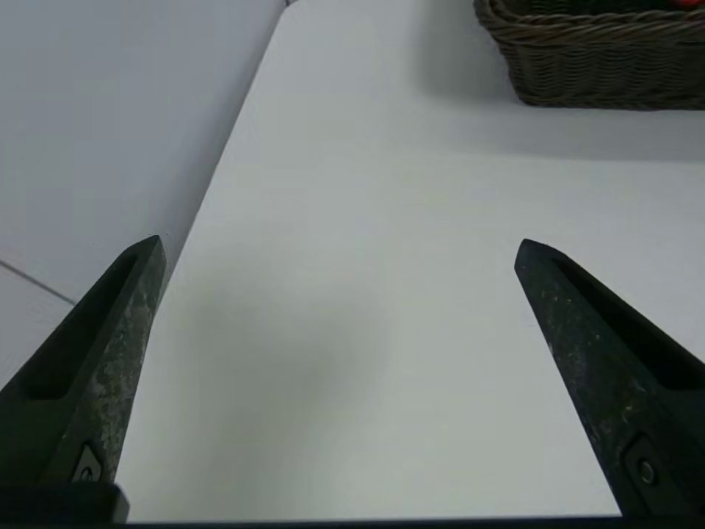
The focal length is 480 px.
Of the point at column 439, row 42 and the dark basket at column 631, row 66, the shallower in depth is the dark basket at column 631, row 66.
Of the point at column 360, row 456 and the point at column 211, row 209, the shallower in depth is the point at column 360, row 456.
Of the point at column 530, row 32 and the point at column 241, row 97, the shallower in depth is the point at column 530, row 32.
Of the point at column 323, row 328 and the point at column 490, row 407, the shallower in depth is the point at column 490, row 407.
